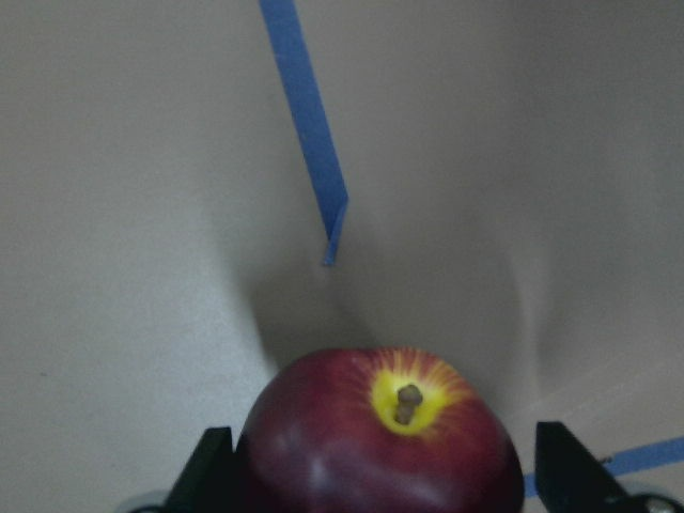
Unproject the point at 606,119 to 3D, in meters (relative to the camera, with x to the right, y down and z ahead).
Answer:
(0.080, -0.042, 0.151)

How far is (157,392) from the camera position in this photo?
0.175 meters

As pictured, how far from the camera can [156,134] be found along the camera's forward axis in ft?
0.511

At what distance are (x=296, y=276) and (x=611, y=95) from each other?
0.112 meters

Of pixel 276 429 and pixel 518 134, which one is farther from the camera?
pixel 518 134

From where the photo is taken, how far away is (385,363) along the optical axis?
150 mm

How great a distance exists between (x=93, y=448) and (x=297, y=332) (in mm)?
88

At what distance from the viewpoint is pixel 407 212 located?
15.9 cm

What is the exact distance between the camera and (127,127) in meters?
0.155

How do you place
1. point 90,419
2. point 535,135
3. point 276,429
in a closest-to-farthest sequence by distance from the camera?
1. point 276,429
2. point 535,135
3. point 90,419

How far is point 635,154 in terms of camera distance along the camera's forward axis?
15.3 cm

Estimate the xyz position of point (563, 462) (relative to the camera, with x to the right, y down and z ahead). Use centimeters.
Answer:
(5.6, 5.2, 12.6)

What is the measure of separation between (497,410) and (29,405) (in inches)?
6.56

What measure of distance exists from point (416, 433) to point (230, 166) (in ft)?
0.317

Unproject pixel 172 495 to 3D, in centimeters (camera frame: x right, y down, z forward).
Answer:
(-3.9, 5.4, 11.1)

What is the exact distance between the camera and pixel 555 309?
0.541 feet

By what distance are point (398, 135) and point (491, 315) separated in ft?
0.220

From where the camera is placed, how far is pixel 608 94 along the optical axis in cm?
15.0

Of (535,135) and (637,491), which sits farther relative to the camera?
(637,491)

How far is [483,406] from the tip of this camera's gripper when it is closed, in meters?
0.034

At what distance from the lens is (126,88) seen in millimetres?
153

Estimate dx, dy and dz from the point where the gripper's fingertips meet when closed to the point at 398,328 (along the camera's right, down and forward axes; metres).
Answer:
(0.006, -0.033, 0.008)

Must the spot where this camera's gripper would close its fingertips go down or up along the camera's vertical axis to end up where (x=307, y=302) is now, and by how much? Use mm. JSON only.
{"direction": "up", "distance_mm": 42}

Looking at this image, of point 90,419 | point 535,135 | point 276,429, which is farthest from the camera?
point 90,419

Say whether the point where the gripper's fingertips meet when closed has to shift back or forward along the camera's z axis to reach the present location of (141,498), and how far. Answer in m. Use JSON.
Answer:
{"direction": "forward", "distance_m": 0.025}

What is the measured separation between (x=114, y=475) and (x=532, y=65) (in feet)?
0.657

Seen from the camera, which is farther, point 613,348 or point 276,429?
point 613,348
